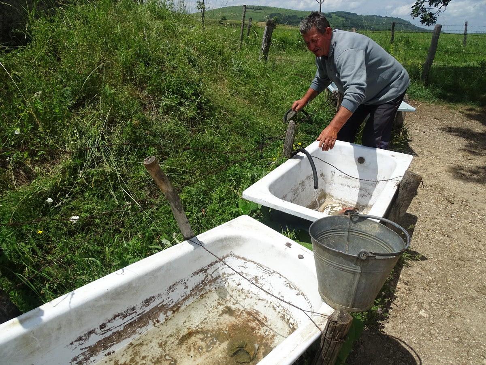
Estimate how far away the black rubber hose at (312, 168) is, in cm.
306.8
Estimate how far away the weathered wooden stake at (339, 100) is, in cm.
461.3
